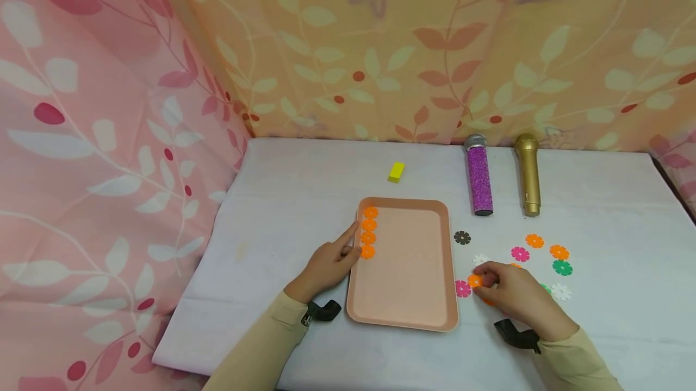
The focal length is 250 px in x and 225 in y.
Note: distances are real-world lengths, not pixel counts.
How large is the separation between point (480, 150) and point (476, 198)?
0.14 m

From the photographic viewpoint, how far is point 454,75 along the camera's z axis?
485 mm

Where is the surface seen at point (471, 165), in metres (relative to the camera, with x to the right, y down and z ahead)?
(0.284, -0.078, 0.592)

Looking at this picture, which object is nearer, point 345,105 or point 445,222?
point 445,222

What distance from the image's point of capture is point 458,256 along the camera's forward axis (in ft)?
1.69

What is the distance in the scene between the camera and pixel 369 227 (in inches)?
21.82

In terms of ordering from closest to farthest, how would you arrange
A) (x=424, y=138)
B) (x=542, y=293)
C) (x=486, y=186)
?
(x=542, y=293), (x=486, y=186), (x=424, y=138)

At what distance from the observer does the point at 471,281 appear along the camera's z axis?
482mm

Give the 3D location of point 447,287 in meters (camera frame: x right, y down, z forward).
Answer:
(0.183, 0.190, 0.475)

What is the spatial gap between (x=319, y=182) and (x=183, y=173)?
289 millimetres

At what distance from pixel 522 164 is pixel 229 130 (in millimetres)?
693

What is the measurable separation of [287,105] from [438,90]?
34.4 centimetres

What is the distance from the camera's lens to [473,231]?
0.54 meters

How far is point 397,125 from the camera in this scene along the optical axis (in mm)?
642

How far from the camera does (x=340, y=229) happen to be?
57.4 cm

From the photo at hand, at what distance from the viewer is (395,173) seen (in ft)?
1.99

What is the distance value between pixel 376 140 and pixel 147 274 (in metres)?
0.59

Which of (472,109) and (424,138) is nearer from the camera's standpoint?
(472,109)

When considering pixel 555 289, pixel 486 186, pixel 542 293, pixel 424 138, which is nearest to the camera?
pixel 542 293

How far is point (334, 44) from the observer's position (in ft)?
1.54

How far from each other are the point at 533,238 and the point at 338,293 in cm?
41.1

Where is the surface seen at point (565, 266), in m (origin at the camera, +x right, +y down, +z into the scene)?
(0.412, 0.150, 0.485)

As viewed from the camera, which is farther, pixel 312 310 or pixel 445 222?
pixel 445 222
